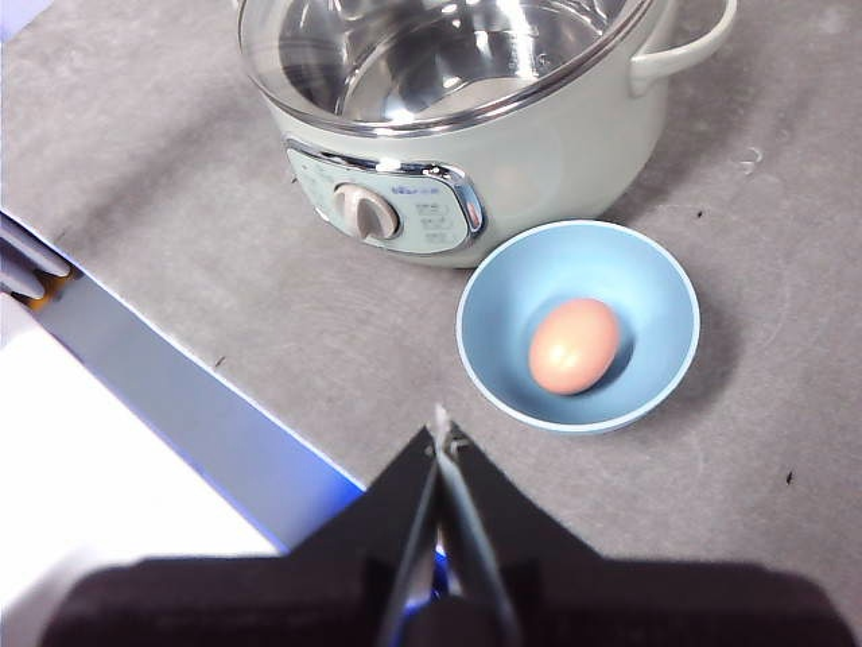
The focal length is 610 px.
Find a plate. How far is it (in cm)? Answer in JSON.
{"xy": [497, 303], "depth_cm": 35.0}
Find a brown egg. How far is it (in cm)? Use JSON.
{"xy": [574, 345], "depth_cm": 32.0}
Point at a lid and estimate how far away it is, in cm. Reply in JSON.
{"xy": [446, 53], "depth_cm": 44.2}
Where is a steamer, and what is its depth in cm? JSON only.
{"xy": [566, 148], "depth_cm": 31.1}
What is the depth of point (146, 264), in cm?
47.5
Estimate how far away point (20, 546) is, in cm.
38.8
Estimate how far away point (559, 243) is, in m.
0.345
